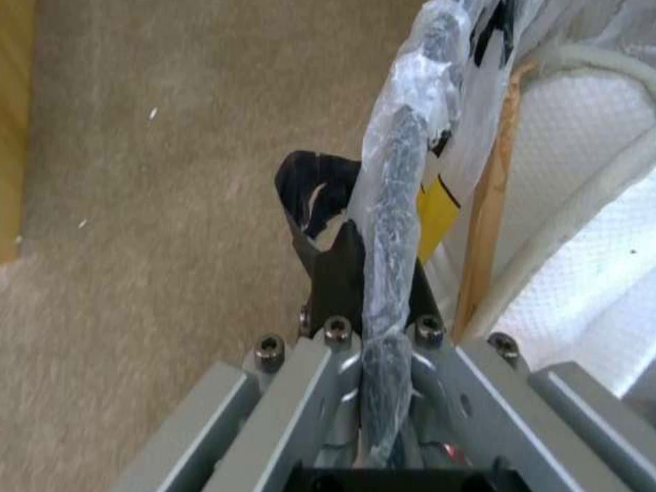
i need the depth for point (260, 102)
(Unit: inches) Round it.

roughly 21 inches

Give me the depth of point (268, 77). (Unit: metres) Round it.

roughly 0.56 metres

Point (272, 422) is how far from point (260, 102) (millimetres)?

roughly 520 millimetres

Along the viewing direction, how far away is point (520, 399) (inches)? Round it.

roughly 3 inches

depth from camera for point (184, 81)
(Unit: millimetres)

roughly 541 millimetres

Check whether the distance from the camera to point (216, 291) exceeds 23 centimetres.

yes

